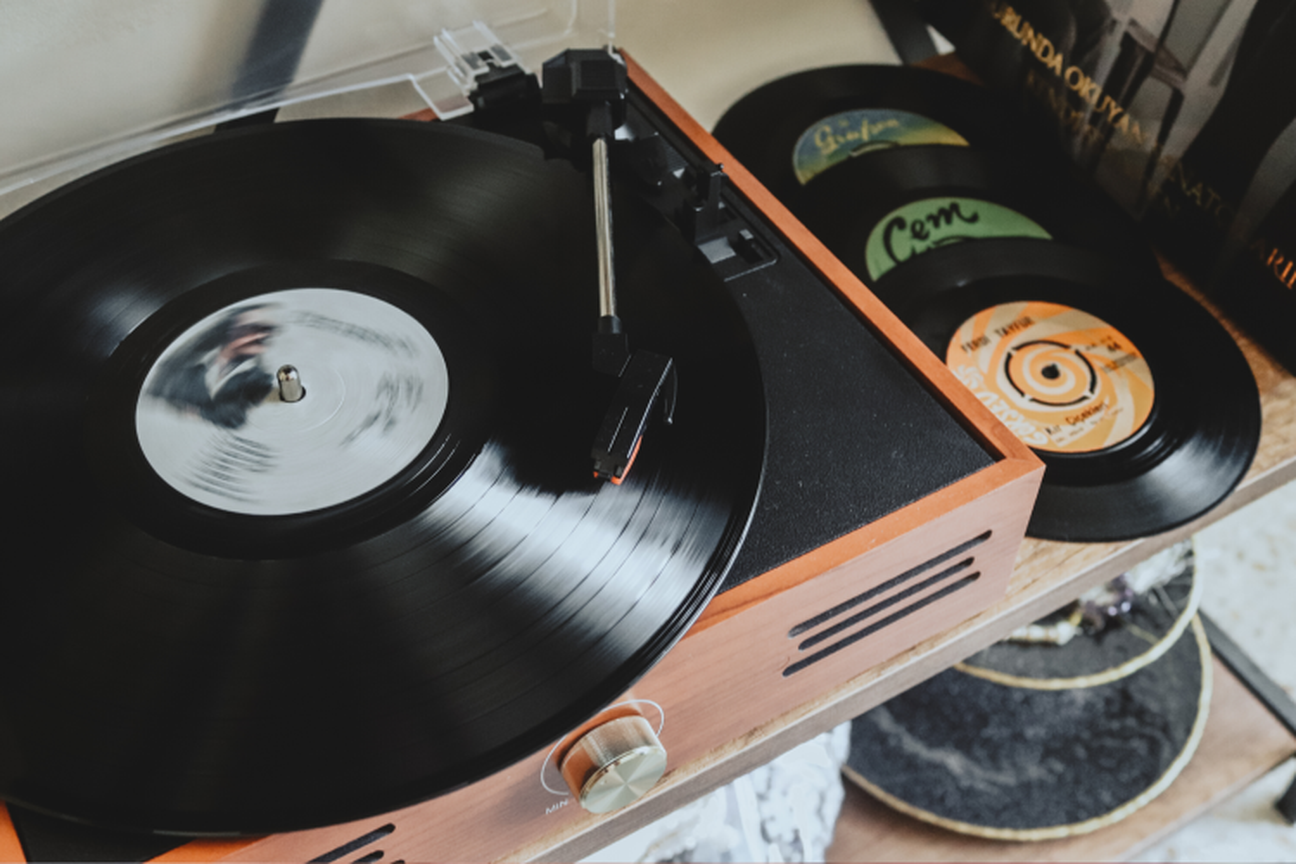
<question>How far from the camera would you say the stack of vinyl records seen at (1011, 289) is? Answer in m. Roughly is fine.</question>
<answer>0.62 m</answer>
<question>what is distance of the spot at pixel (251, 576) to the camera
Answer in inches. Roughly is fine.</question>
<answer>18 in</answer>
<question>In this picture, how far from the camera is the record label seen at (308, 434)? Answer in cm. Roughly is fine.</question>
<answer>49 cm</answer>
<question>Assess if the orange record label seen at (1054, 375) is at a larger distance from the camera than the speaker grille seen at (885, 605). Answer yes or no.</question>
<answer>yes</answer>
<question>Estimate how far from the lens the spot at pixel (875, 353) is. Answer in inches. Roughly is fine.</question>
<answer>20 in</answer>
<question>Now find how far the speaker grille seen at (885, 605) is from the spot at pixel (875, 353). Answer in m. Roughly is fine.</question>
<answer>0.09 m</answer>
